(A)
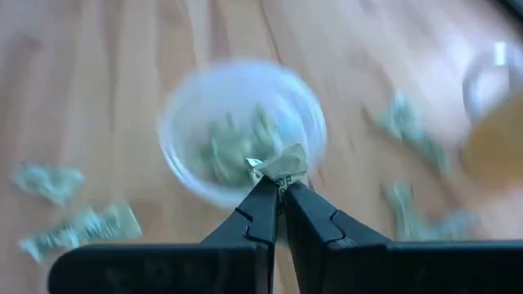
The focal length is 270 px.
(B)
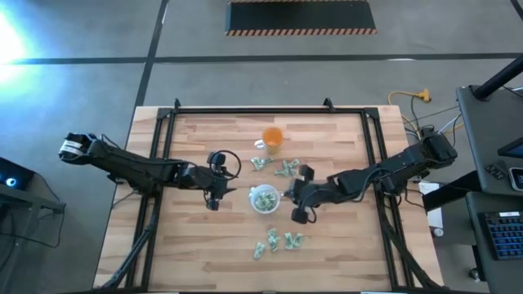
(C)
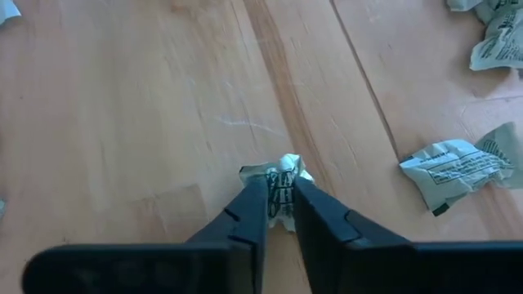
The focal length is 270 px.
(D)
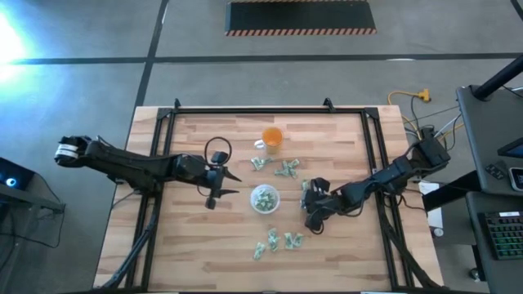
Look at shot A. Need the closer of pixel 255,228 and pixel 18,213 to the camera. Pixel 255,228.
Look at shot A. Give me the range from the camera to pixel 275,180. 9.9 centimetres from the camera.
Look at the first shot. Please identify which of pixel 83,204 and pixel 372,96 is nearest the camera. Looks like pixel 83,204.
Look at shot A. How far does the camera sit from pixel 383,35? It's 35.3 centimetres away.
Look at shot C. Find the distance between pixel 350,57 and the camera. The depth is 13.0 centimetres.
